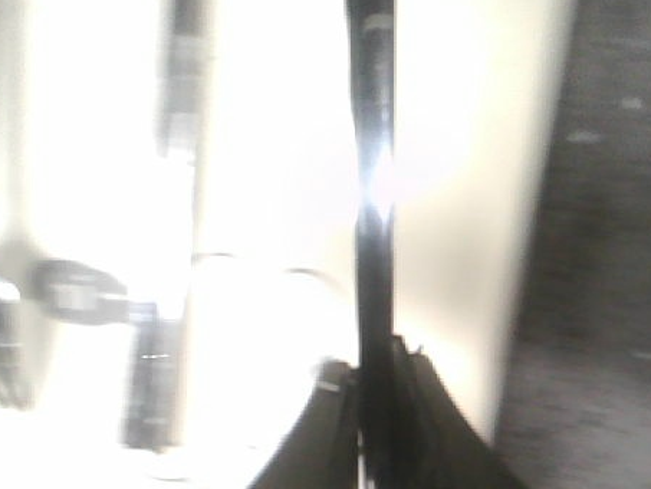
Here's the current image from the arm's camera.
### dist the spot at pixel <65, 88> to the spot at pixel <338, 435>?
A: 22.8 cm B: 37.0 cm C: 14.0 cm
C

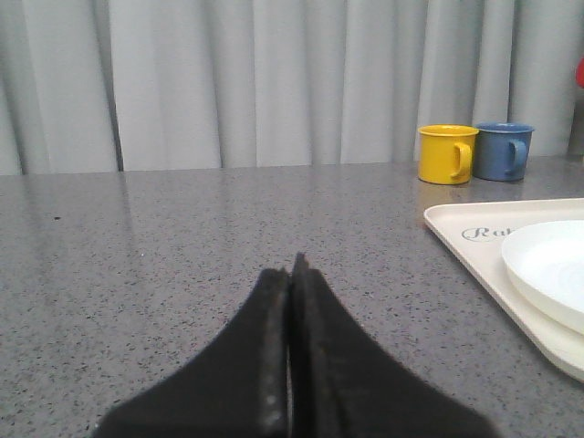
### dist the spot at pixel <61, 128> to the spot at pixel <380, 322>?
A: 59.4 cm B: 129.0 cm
A

